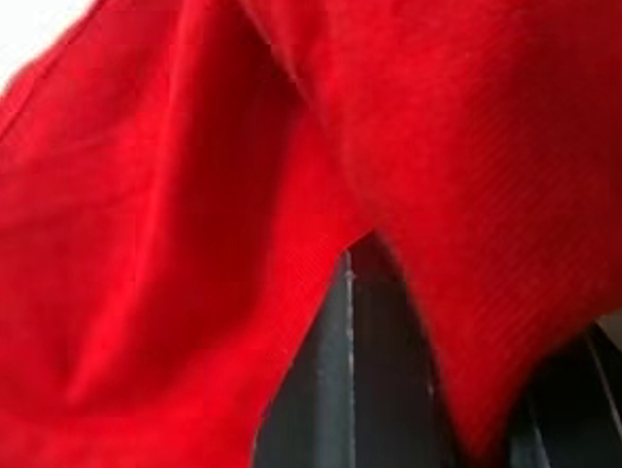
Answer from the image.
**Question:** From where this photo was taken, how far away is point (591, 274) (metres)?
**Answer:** 0.061

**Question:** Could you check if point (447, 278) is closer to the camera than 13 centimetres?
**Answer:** Yes.

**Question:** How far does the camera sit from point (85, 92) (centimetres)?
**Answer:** 15.7

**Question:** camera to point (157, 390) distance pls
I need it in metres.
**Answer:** 0.130

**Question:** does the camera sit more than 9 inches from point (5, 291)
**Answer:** No.

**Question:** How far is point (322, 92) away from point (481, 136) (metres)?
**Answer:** 0.026

